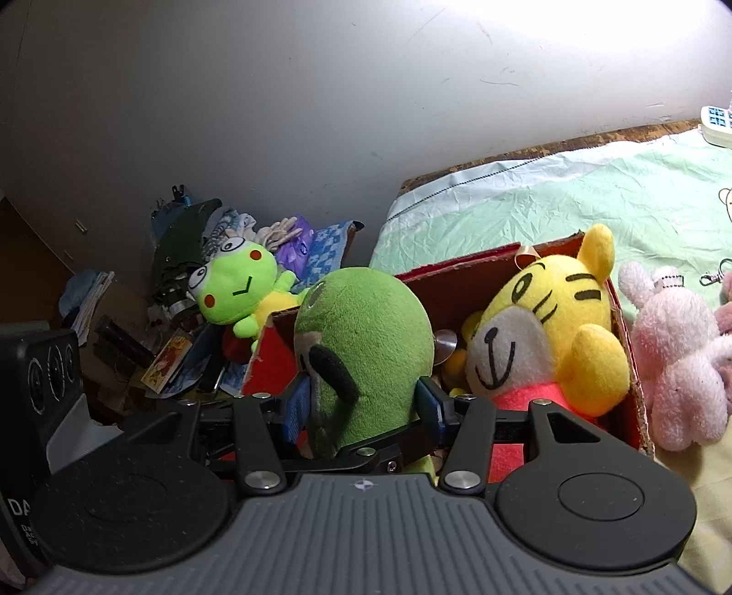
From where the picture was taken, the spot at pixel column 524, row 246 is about 22.1 centimeters away.
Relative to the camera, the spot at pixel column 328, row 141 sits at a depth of 65.5 centimeters.
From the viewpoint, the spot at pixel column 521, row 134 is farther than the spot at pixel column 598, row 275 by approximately 36.4 centimeters.
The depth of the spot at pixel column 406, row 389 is 13.5 centimeters.
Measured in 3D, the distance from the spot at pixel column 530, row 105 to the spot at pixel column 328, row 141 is 40.4 centimeters.
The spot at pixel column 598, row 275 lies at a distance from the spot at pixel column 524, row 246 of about 6.9 centimeters.
